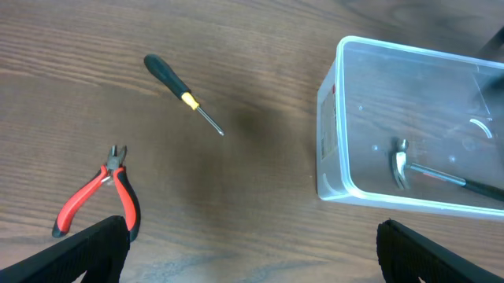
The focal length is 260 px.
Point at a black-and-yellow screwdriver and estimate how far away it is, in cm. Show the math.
Pixel: (156, 65)
Opposite edges: (146, 55), (224, 133)
Size in pixels = √((224 - 146)² + (133 - 55)²) = 110 px
True size ≈ 15.4 cm
Distance from the camera = focal length · true size / size in pixels = 260 · 15.4 / 110 = 36.4 cm
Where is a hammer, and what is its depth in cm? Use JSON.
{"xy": [482, 189], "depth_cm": 35.2}
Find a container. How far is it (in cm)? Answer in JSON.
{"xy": [402, 91], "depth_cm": 38.5}
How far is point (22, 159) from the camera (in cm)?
28.5
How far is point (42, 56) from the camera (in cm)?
33.5
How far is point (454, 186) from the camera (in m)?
0.35
